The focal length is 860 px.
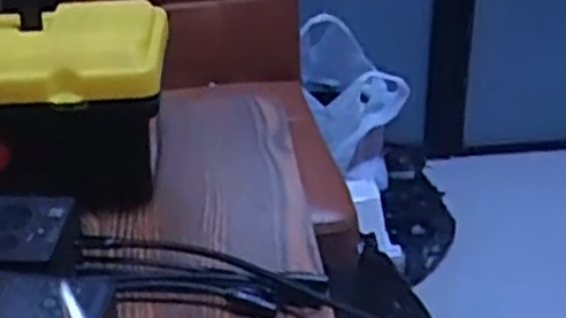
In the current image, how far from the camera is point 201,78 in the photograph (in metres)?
1.540

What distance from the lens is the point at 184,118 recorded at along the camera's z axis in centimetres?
75.1

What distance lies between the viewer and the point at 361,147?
1.659m

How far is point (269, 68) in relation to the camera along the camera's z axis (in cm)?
152.3

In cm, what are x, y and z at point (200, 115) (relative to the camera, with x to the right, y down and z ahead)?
(-7.3, -3.9, 76.3)

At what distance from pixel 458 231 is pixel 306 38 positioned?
0.490m

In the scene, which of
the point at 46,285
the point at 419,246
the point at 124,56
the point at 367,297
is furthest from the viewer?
the point at 419,246

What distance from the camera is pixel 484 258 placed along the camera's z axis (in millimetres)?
1732

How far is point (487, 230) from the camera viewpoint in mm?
1767

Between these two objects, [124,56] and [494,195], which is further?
[494,195]

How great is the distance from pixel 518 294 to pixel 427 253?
7.78 inches

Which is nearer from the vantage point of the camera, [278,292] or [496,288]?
[278,292]

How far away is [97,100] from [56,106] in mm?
28

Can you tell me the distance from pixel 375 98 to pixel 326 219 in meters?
0.588

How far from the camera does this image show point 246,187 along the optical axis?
0.677m

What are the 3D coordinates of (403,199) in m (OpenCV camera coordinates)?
(0.242, 0.081, 1.779)

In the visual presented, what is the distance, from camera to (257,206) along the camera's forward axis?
652 millimetres

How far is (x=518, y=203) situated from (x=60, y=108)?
1.412m

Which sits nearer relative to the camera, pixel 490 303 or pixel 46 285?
pixel 46 285

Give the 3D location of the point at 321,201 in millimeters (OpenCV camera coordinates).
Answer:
(51, 57, 1169)

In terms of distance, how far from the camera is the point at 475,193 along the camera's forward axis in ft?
6.072

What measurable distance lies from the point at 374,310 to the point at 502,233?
558 millimetres

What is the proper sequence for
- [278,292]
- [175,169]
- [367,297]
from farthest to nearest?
1. [367,297]
2. [175,169]
3. [278,292]
